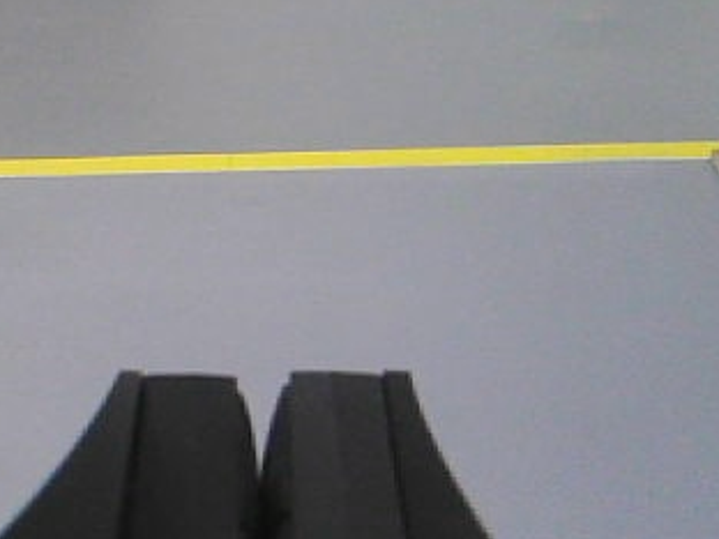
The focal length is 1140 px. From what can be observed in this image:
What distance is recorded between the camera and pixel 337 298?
5.064 feet

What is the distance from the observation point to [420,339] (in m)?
1.474

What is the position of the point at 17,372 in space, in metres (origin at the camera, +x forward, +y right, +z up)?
(1.430, -0.433, -0.130)

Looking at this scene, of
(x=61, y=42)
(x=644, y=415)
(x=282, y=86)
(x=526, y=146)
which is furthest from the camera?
(x=61, y=42)

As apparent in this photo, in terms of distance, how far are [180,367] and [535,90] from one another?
2.876 feet

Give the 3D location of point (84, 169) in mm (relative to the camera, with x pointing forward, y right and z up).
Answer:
(1806, -446, 161)

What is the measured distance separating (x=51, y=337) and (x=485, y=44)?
1.050 metres

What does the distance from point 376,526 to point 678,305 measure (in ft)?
4.871

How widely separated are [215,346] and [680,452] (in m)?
0.566

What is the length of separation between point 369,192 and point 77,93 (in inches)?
24.48

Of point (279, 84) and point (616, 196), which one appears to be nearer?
point (616, 196)

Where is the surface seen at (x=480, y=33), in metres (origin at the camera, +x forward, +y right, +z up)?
(2.172, 0.232, 0.453)

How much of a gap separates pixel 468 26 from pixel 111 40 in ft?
2.293

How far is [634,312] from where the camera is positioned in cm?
152.0

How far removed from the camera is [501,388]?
1.408 m

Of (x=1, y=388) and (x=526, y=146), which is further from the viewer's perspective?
(x=526, y=146)

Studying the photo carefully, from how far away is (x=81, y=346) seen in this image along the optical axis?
1.466 m

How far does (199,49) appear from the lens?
7.009ft

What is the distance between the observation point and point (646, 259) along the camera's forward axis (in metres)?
1.606

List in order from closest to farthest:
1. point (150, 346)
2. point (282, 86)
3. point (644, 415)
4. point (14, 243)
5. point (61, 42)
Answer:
point (644, 415) → point (150, 346) → point (14, 243) → point (282, 86) → point (61, 42)

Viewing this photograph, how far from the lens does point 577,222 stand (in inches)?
66.05

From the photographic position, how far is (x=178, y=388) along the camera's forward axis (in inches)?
4.87

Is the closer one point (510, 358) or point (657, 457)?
point (657, 457)
